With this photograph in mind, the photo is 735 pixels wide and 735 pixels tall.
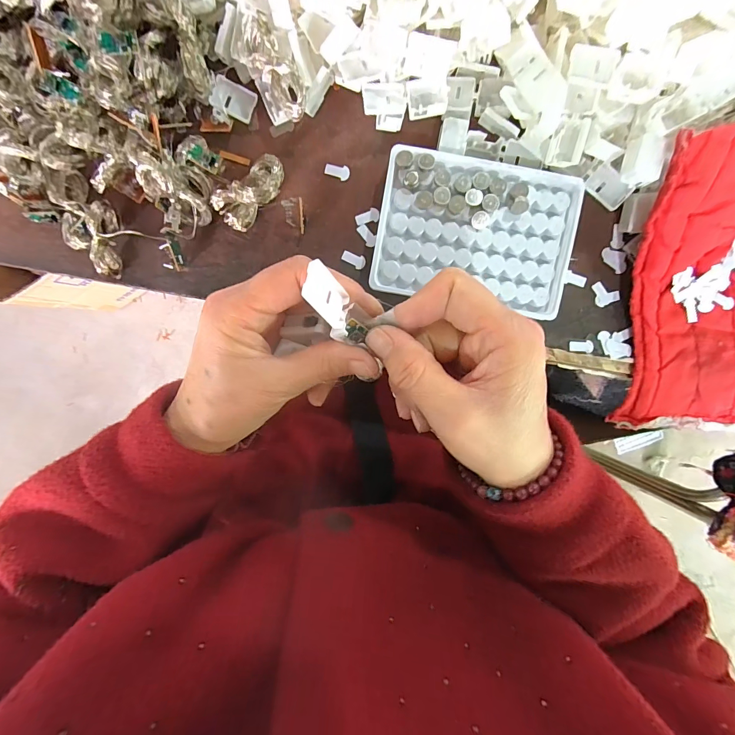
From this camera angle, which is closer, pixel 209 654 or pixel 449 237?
pixel 209 654

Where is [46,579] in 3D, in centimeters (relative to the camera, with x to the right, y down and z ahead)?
(-17.9, 11.8, 19.9)

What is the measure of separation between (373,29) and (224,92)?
10.5 cm

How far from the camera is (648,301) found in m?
0.253

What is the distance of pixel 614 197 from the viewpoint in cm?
23.9

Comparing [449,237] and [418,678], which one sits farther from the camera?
[449,237]

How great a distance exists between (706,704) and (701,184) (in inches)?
11.36

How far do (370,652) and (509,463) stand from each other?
0.124 m

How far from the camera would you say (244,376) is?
176 millimetres

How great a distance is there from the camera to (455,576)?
8.75 inches

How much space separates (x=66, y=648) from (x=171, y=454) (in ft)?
0.272

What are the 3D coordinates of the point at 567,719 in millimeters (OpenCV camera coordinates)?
(90, 159, 162)

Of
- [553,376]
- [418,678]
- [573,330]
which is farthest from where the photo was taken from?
[553,376]

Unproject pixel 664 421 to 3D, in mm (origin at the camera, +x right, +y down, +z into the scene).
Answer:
(231, 42, 279)

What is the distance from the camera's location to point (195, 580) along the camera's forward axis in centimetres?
18.8

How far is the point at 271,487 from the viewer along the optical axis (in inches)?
13.27

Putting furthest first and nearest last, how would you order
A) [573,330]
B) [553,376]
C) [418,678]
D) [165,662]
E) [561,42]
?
[553,376] > [573,330] > [561,42] > [418,678] > [165,662]

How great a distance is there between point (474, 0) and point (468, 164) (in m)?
0.083

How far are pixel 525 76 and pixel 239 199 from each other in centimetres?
19.0

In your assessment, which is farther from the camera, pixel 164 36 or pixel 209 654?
pixel 164 36

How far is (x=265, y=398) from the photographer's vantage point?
0.596ft

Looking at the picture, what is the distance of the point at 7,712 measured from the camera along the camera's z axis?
129mm

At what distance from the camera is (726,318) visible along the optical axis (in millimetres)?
256
